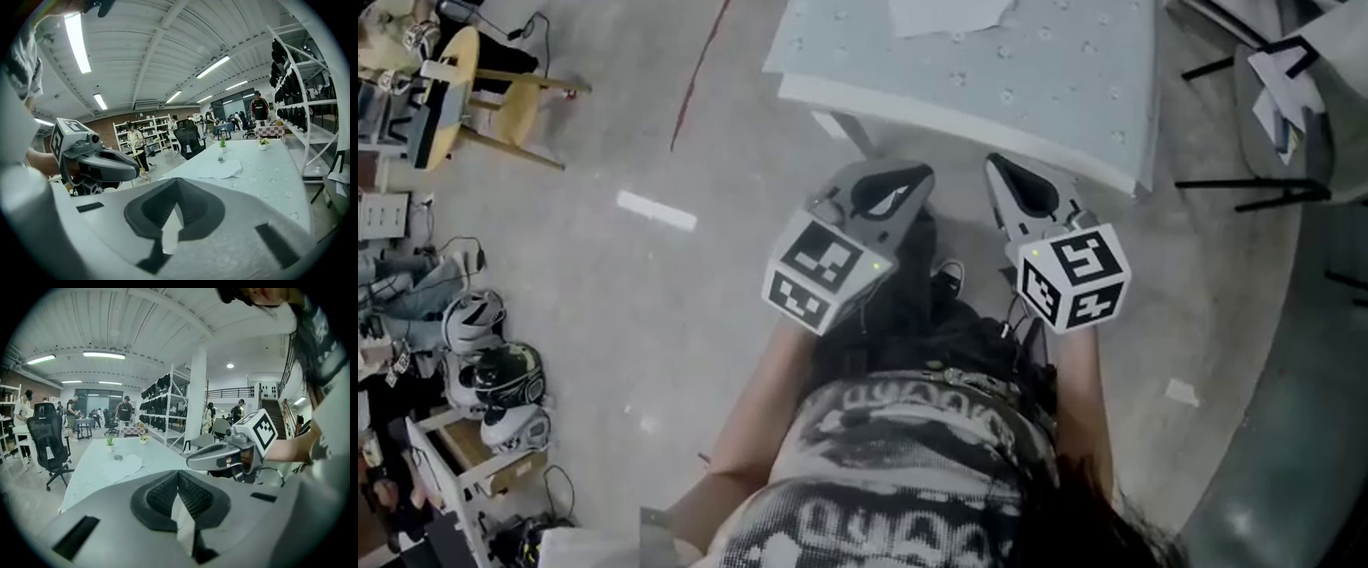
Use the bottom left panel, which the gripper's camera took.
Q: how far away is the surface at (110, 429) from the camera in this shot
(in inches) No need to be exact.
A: 134 inches
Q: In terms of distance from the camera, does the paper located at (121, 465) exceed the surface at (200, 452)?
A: yes
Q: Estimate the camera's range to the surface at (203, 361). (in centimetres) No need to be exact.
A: 148 centimetres
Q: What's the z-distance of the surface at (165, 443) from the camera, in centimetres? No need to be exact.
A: 162 centimetres
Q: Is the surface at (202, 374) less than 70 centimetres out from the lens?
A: no
